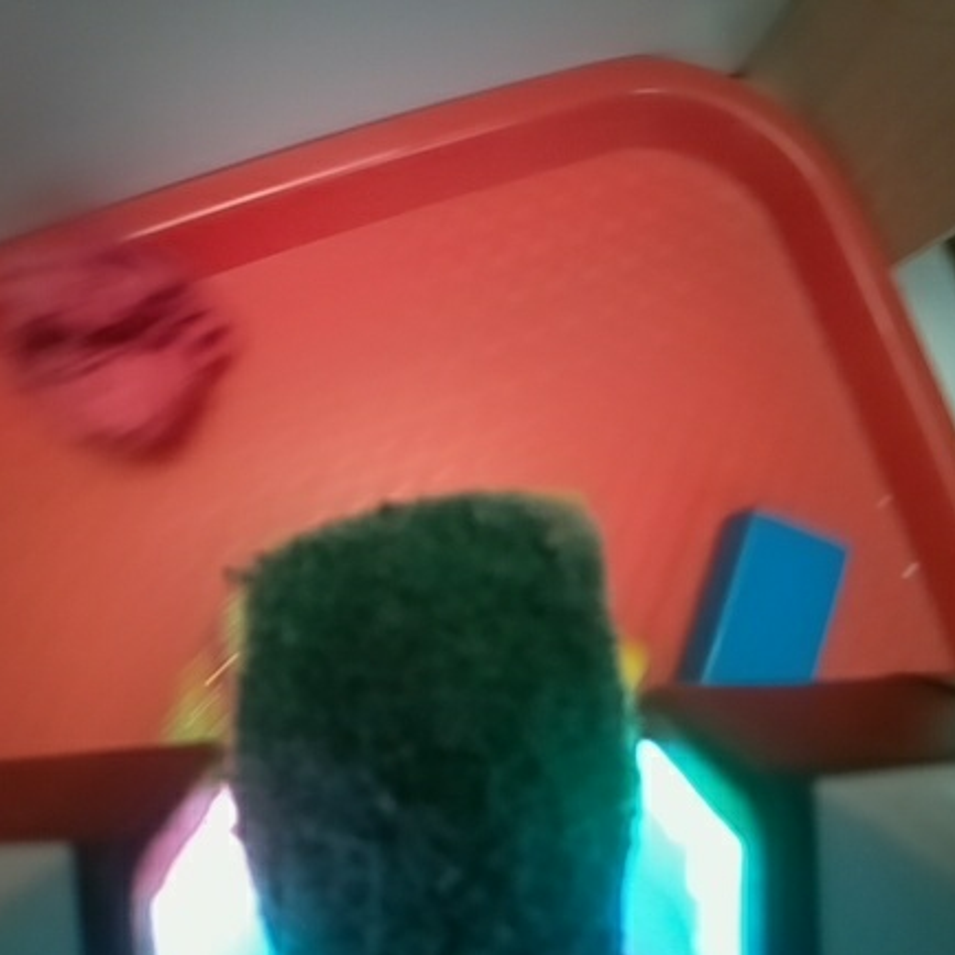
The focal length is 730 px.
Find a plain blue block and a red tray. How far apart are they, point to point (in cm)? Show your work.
Plain blue block: at (775, 573), depth ≈ 18.2 cm
Red tray: at (599, 284), depth ≈ 19.8 cm
Offset in the image plane ≈ 8.9 cm
Depth offset = 19.8 - 18.2 = 1.6 cm
Total distance = √(offset in the image plane² + depth offset²) = √(8.9² + 1.6²) = 9.0 cm
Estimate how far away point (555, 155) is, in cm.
19.7
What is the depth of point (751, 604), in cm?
18.0
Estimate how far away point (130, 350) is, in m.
0.157
